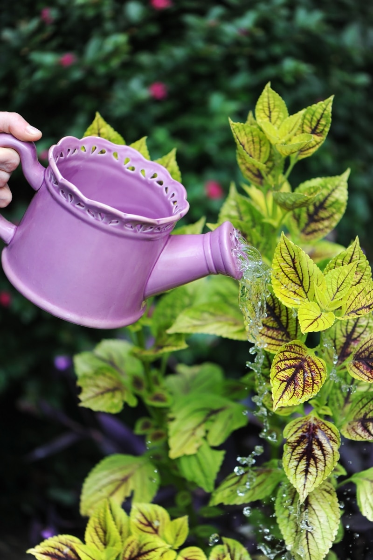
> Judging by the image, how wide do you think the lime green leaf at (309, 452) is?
5.0 cm
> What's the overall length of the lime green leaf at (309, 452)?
7.9 cm
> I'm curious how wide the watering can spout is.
4.1 cm
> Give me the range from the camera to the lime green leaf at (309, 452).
83.3 cm
